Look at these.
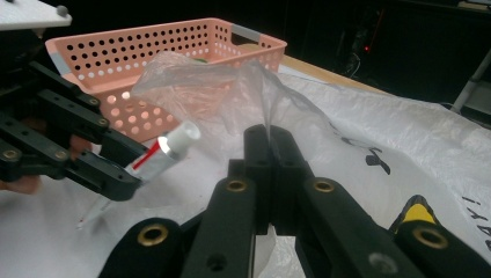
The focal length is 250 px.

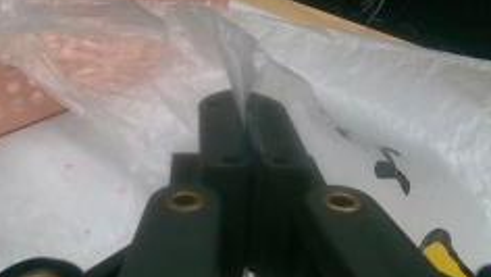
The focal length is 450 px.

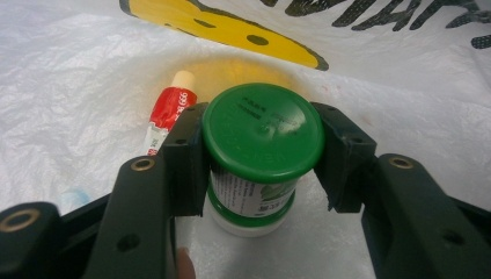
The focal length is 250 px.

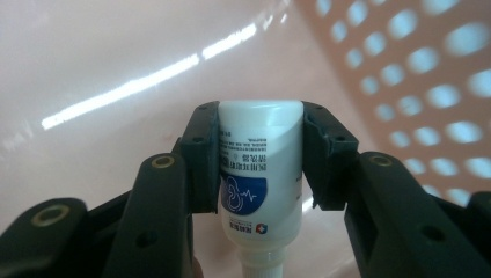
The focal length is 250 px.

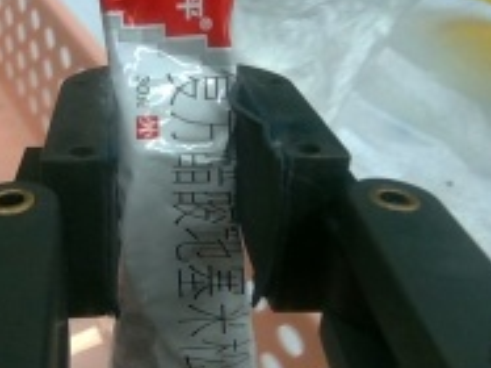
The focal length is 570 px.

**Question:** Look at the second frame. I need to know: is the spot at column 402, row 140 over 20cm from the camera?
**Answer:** Yes.

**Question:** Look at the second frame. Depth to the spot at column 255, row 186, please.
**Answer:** 8.2cm.

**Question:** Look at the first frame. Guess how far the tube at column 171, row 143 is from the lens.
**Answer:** 15.1cm.

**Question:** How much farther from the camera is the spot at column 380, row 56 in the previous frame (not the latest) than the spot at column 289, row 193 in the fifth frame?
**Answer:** 2.5cm.

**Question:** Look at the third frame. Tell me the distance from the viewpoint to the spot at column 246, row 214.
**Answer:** 8.9cm.

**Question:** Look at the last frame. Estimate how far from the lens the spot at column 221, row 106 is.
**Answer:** 9.5cm.

